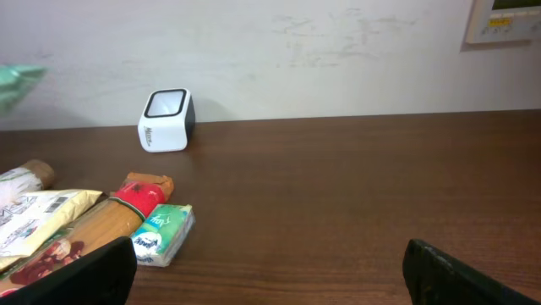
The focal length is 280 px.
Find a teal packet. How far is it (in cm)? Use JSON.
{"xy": [158, 237], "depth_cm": 30.0}
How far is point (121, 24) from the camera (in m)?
0.558
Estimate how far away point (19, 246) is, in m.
0.296
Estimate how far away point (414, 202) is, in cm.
35.9
